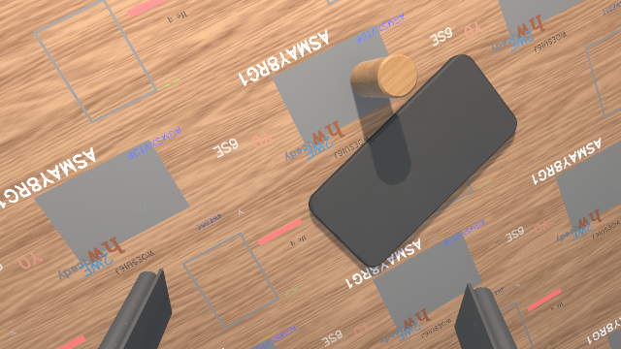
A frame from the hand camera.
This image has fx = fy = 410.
How long is a straight line from the fingertips to the cylinder in cm? Number only.

14.3

How long is a straight line from the fingertips to the phone in cm? Number only.

18.6

How long is a straight line from the fingertips to the point at x=470, y=193 in cm? Number only.

22.6

How long is a straight line from the fingertips to the point at x=431, y=87 in cm? Number only.

20.4

How long is a straight line from the fingertips to the point at x=556, y=141 in cm? Number only.

28.3

